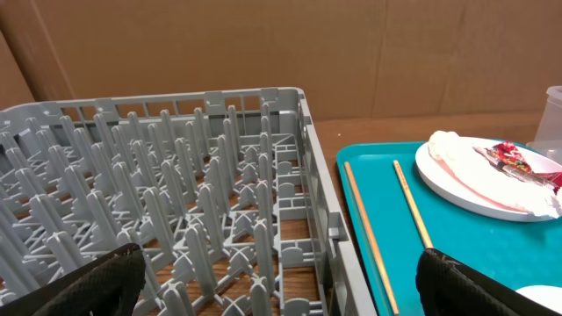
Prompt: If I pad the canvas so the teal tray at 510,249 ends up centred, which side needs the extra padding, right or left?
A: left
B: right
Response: B: right

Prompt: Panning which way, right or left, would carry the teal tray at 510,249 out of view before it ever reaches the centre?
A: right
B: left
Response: B: left

